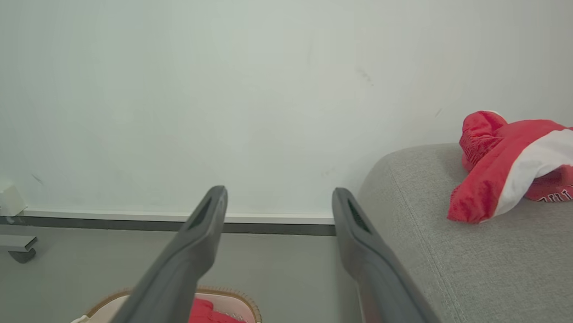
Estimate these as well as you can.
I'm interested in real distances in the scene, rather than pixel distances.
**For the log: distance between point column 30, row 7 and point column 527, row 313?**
91.6 cm

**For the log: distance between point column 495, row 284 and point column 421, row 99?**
42.5 cm

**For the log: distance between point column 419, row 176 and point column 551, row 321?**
22.2 cm

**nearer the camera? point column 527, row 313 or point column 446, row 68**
point column 527, row 313

